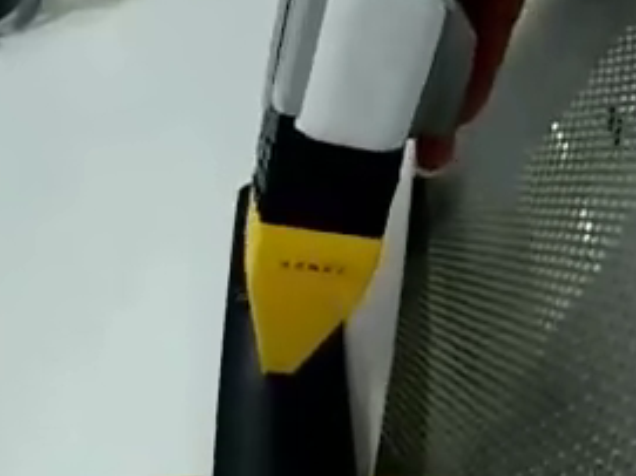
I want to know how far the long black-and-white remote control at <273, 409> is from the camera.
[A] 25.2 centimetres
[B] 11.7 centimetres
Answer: [B] 11.7 centimetres
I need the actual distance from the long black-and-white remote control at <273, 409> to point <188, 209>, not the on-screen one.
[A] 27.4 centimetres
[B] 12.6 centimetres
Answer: [B] 12.6 centimetres
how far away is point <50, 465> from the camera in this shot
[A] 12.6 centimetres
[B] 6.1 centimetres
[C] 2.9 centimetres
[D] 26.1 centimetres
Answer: [A] 12.6 centimetres
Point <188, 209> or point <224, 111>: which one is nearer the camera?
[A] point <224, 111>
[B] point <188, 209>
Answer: [B] point <188, 209>
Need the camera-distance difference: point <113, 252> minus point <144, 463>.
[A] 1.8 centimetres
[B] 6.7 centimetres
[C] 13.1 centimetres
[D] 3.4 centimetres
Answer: [B] 6.7 centimetres
